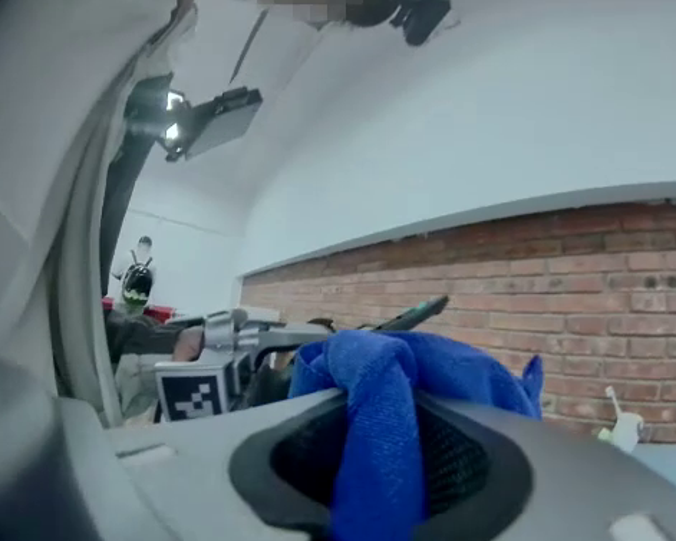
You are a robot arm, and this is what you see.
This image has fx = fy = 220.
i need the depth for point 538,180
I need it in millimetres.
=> about 397mm
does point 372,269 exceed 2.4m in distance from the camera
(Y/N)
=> N
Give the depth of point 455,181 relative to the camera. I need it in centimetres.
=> about 59.6cm
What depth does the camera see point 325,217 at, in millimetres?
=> about 1164mm
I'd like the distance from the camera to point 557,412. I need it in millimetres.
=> about 350mm
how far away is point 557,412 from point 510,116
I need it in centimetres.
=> about 91.4cm
